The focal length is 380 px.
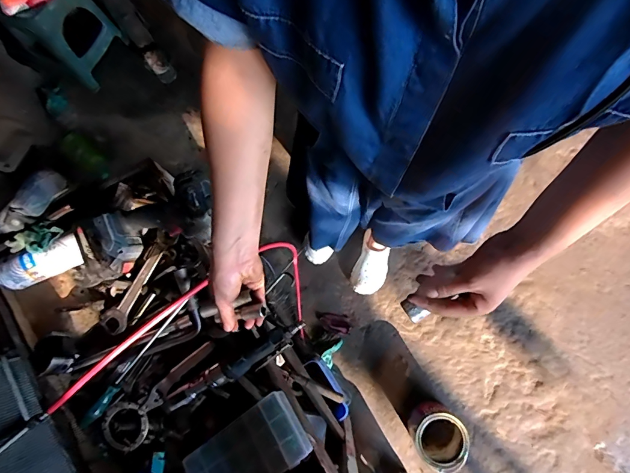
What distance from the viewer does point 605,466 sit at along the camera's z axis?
1.234 m

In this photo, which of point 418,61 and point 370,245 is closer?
point 418,61

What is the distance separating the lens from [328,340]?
136.2 cm

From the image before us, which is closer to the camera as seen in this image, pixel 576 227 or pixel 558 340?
pixel 576 227

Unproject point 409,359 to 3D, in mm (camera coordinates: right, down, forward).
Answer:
(338, 437, 1341)

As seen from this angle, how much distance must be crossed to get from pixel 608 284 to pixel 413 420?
2.851 ft

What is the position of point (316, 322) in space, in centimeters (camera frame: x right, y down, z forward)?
(0.7, 31.2, 137.3)

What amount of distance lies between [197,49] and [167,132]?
1.258 ft

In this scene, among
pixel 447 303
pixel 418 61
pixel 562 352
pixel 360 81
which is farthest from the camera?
pixel 562 352

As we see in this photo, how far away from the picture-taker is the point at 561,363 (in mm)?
1302

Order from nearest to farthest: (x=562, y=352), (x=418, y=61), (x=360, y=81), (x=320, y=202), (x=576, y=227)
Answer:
(x=418, y=61)
(x=360, y=81)
(x=576, y=227)
(x=320, y=202)
(x=562, y=352)

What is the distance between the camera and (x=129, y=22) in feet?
4.936

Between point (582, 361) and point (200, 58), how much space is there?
72.76 inches

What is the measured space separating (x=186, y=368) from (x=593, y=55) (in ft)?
2.273

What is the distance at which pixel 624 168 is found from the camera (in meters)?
0.358

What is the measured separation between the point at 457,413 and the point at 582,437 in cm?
40.4

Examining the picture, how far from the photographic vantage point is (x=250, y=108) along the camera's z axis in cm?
42.4

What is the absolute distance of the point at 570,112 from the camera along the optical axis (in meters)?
0.216

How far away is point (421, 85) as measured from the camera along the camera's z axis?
253 mm

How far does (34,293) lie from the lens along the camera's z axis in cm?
72.7

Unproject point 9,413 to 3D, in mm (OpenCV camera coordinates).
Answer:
(-678, 393, 864)

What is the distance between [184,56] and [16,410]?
1302mm
